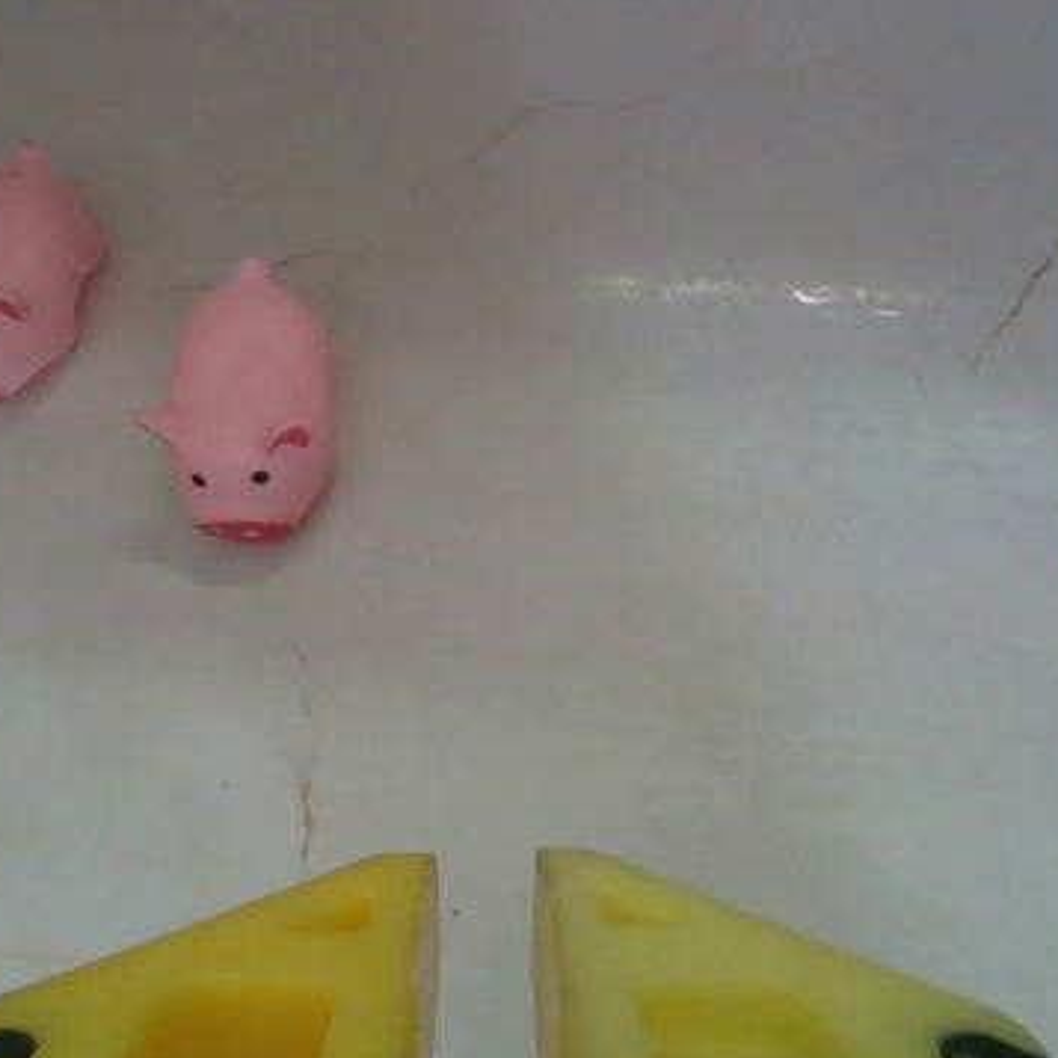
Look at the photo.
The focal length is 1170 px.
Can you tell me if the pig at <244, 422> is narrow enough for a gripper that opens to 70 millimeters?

Yes.

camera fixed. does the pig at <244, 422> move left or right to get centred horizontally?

Right.

